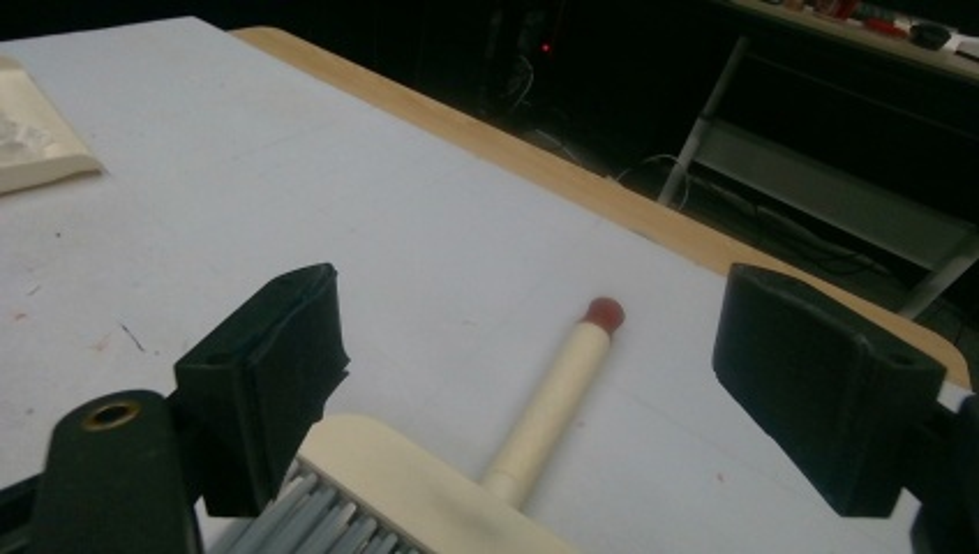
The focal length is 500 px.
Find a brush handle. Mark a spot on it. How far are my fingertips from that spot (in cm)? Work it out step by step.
Where the fingertips would meet: at (528, 305), depth ≈ 11.2 cm
Brush handle: at (511, 476), depth ≈ 20.7 cm
Forward = object depth − fingertip depth = 20.7 − 11.2 = 9.5 cm
Right of the fingertips ≈ 0.1 cm
Down from the fingertips ≈ 7.6 cm
Total distance = √(forward² + right² + down²) = √(9.5² + 0.1² + 7.6²) = 12.2 cm
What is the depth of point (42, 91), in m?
0.388
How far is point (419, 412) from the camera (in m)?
0.239
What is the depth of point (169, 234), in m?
0.298
